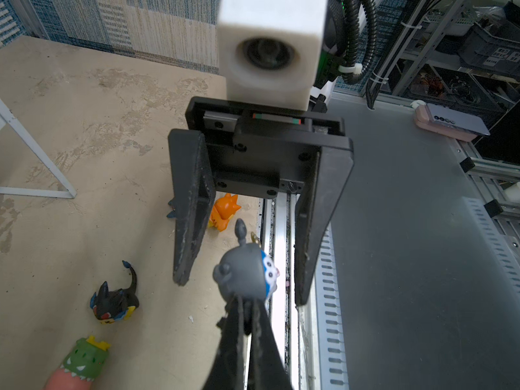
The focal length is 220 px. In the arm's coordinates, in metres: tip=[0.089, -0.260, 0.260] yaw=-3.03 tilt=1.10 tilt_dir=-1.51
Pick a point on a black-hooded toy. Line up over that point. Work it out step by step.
Black-hooded toy: pixel (114, 302)
Going straight down, the gripper lands at: (230, 346)
Error right in the image ≈ -0.140 m
Error up in the image ≈ 0.038 m
Image right, in the arm's axes = (cos(yaw), sin(yaw)) = (cos(-3.03), sin(-3.03)) = (-0.994, -0.111)
Image up, in the arm's axes = (-sin(yaw), cos(yaw)) = (0.111, -0.994)
Move = error right · image right + error up · image up = -0.140 · (-0.994, -0.111) + 0.038 · (0.111, -0.994) = (0.143, -0.022) m
Target = tip + move = (0.089, -0.260) + (0.143, -0.022) = (0.232, -0.282) m
Distance to move = √(0.143² + (-0.022)²) = 0.145 m
Lined up before moving (within 0.02 m)? 0.145 ≥ 0.02, so no
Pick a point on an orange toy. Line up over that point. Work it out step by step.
Orange toy: pixel (224, 211)
Going straight down, the gripper lands at: (230, 346)
Error right in the image ≈ -0.020 m
Error up in the image ≈ 0.174 m
Image right, in the arm's axes = (cos(yaw), sin(yaw)) = (cos(-3.03), sin(-3.03)) = (-0.994, -0.111)
Image up, in the arm's axes = (-sin(yaw), cos(yaw)) = (0.111, -0.994)
Move = error right · image right + error up · image up = -0.020 · (-0.994, -0.111) + 0.174 · (0.111, -0.994) = (0.039, -0.171) m
Target = tip + move = (0.089, -0.260) + (0.039, -0.171) = (0.128, -0.431) m
Distance to move = √(0.039² + (-0.171)²) = 0.175 m
Lined up before moving (within 0.02 m)? 0.175 ≥ 0.02, so no
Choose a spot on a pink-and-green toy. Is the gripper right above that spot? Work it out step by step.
Pink-and-green toy: pixel (82, 362)
Going straight down, the gripper lands at: (230, 346)
Error right in the image ≈ -0.162 m
Error up in the image ≈ -0.015 m
Image right, in the arm's axes = (cos(yaw), sin(yaw)) = (cos(-3.03), sin(-3.03)) = (-0.994, -0.111)
Image up, in the arm's axes = (-sin(yaw), cos(yaw)) = (0.111, -0.994)
Move = error right · image right + error up · image up = -0.162 · (-0.994, -0.111) + (-0.015) · (0.111, -0.994) = (0.159, 0.033) m
Target = tip + move = (0.089, -0.260) + (0.159, 0.033) = (0.248, -0.227) m
Distance to move = √(0.159² + 0.033²) = 0.162 m
Lined up (within 0.02 m)? 0.162 ≥ 0.02, so no
